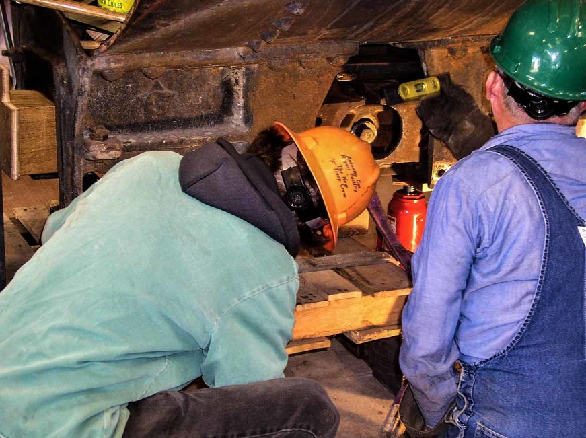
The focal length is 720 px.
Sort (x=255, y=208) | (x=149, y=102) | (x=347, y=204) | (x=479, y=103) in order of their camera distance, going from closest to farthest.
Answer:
(x=255, y=208) < (x=347, y=204) < (x=149, y=102) < (x=479, y=103)

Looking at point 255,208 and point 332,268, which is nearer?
point 255,208

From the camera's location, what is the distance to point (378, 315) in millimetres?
2894

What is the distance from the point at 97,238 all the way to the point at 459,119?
208 centimetres

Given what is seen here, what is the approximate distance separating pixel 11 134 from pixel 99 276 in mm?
1245

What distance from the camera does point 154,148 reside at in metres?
2.79

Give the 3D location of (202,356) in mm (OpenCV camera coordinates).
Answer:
(-250, 379, 1967)

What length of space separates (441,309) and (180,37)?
4.43ft

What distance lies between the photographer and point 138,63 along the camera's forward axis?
2.61 metres

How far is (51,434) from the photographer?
1605mm

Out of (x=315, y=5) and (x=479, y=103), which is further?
(x=479, y=103)

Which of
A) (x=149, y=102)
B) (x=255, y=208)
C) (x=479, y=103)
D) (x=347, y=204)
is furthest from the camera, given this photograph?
(x=479, y=103)

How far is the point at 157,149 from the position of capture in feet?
9.33

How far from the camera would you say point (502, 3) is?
295cm

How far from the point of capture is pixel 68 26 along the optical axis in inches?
101

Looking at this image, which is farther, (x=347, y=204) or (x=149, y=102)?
(x=149, y=102)

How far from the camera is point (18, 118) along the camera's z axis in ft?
8.71

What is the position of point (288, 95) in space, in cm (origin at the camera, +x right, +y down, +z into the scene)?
(-2, -51, 298)

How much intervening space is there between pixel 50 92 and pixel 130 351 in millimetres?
1598

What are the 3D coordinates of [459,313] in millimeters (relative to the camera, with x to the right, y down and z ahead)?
(440, 251, 1908)

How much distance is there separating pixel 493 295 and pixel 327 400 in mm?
582

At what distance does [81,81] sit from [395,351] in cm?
178

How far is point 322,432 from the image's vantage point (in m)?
2.03
